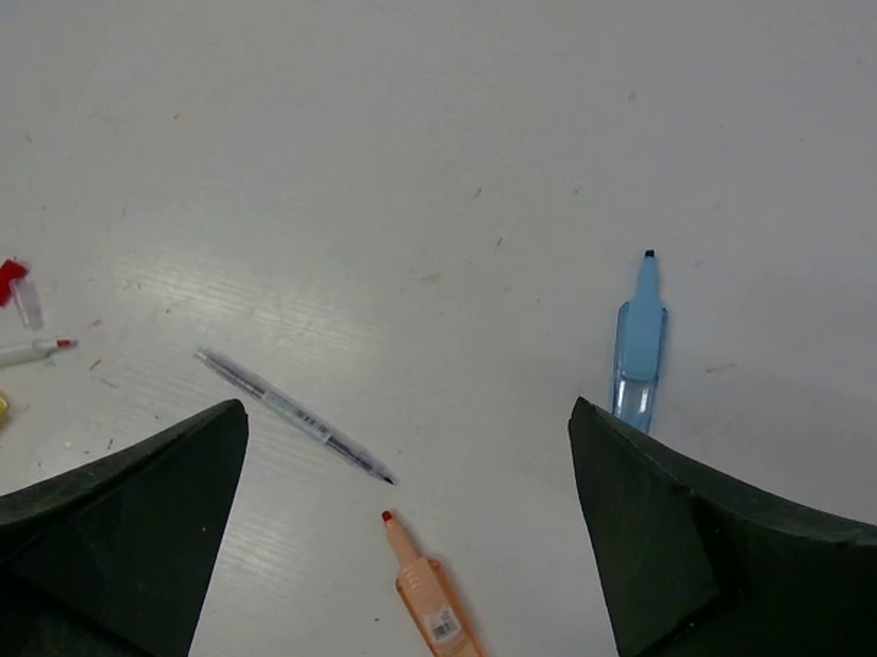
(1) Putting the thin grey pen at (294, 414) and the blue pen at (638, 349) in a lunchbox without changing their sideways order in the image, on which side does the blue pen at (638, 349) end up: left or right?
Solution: right
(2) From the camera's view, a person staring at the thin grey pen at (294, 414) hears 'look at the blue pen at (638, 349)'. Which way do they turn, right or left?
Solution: right
